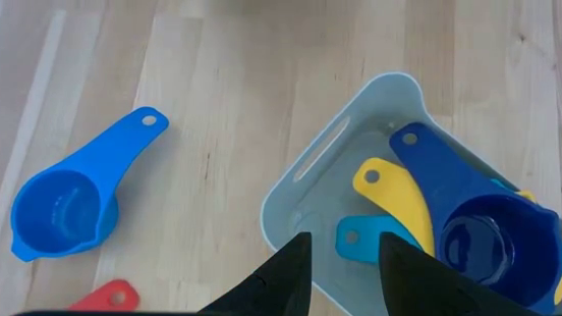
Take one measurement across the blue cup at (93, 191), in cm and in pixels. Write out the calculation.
Physical size ≈ 5.9 cm
Edge pixels: (70, 155), (114, 223)
Apparent size = √((114 − 70)² + (223 − 155)²) = 81 px
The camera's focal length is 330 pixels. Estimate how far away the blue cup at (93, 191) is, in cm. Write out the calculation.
Depth = focal length × physical size ÷ apparent size = 330 × 5.9 ÷ 81 = 24.0 cm
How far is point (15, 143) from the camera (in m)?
0.278
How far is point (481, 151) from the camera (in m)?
0.286
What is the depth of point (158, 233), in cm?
26.5
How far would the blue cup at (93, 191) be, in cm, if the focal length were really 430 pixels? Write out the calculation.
Depth = focal length × physical size ÷ apparent size = 430 × 5.9 ÷ 81 = 31.3 cm
